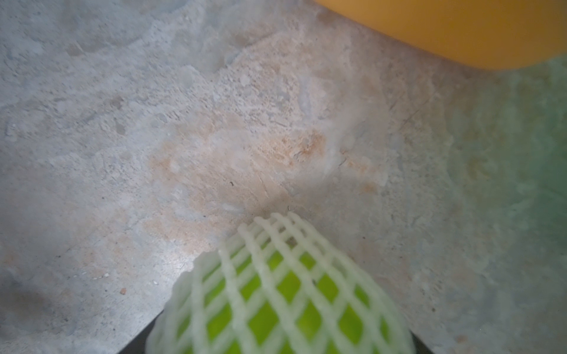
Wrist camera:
In camera coordinates, the spot at [42, 164] has a depth of 0.110 meters.
The direct distance between the spot at [82, 273] and the spot at [42, 164] works out to 0.061 meters.
The depth of the spot at [82, 273] is 0.111 meters.
